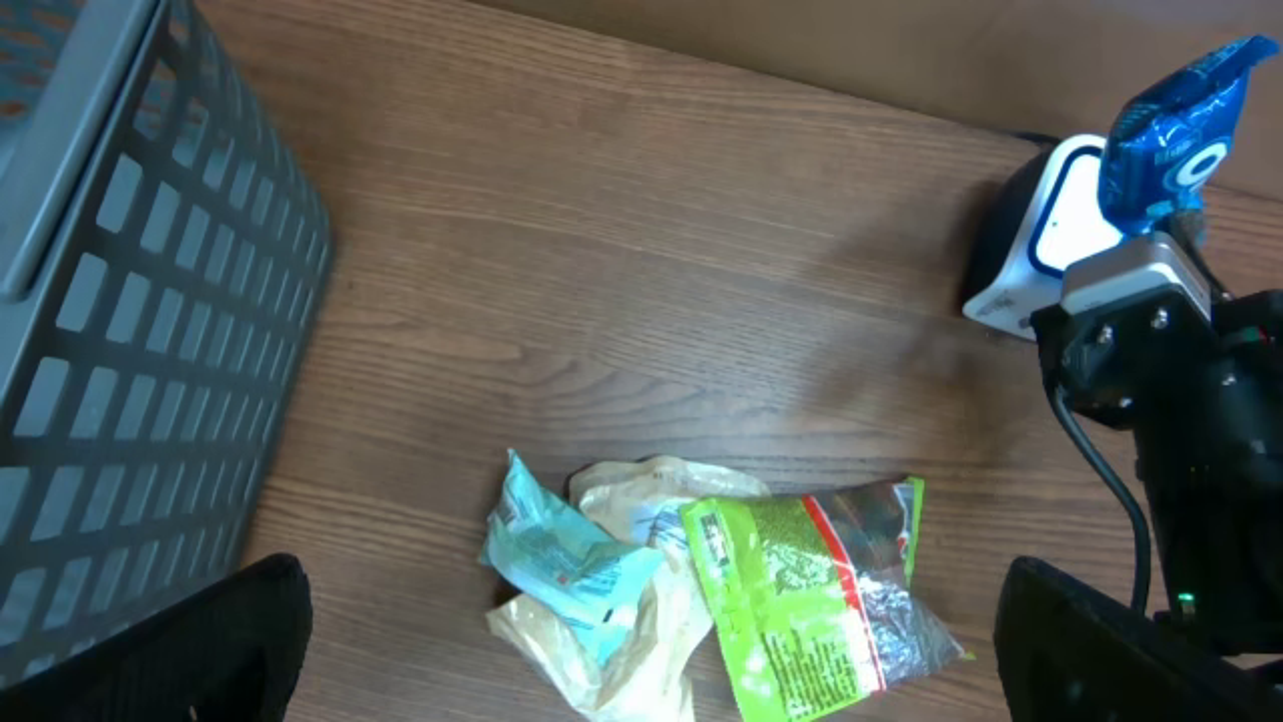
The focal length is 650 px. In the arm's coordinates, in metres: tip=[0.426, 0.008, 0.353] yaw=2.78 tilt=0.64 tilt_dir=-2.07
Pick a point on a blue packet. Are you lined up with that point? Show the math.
Blue packet: pixel (1169, 143)
Where the gripper would land if it went straight down: (589, 504)
Gap right in the picture ≈ 0.236 m
Gap up in the picture ≈ 0.159 m
Picture right, in the arm's axes = (cos(yaw), sin(yaw)) = (cos(2.78), sin(2.78)) = (-0.935, 0.354)
Picture up, in the arm's axes = (-sin(yaw), cos(yaw)) = (-0.354, -0.935)
Move = gap right × picture right + gap up × picture up = 0.236 × (-0.935, 0.354) + 0.159 × (-0.354, -0.935) = (-0.277, -0.065) m
Target = tip + move = (0.426, 0.008) + (-0.277, -0.065) = (0.149, -0.057) m
Distance to move = √((-0.277)² + (-0.065)²) = 0.285 m
Lined up (within 0.02 m)? 0.285 ≥ 0.02, so no
